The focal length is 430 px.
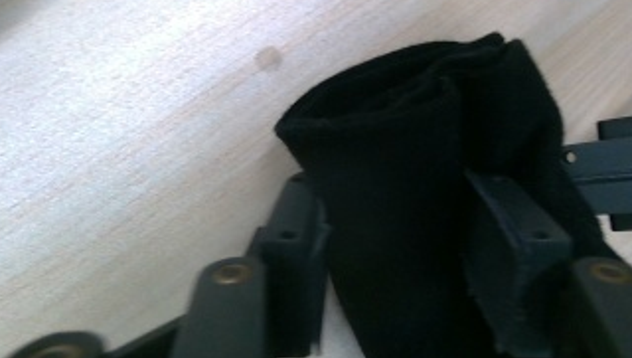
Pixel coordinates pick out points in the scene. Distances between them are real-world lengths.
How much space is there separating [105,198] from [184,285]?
1.11 inches

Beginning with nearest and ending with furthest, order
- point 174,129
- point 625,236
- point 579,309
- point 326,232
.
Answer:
point 579,309, point 326,232, point 174,129, point 625,236

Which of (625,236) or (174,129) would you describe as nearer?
(174,129)

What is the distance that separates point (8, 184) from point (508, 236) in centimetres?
10.6

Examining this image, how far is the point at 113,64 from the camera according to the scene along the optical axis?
102 mm

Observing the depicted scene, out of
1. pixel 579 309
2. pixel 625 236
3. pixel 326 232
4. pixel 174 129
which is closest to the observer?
pixel 579 309

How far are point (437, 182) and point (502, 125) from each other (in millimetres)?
18

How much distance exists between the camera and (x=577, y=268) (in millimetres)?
65

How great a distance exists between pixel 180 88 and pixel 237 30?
20mm

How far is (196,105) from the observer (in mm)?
107

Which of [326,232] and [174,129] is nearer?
[326,232]

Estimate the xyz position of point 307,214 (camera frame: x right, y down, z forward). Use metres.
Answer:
(-0.001, 0.007, 0.081)

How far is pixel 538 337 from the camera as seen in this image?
0.072m

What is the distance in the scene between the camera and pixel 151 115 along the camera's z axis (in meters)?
0.105

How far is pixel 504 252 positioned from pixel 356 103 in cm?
4.3

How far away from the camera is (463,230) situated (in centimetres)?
9.1

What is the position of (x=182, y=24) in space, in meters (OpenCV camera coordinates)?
(-0.031, -0.037, 0.105)

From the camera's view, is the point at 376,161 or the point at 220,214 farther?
the point at 220,214

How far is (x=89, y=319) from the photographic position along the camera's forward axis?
107 mm

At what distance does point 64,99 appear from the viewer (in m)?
0.101

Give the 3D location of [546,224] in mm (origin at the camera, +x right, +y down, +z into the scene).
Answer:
(40, 8, 71)

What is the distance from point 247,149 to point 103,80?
0.036 metres

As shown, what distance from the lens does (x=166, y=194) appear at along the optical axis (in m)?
0.108
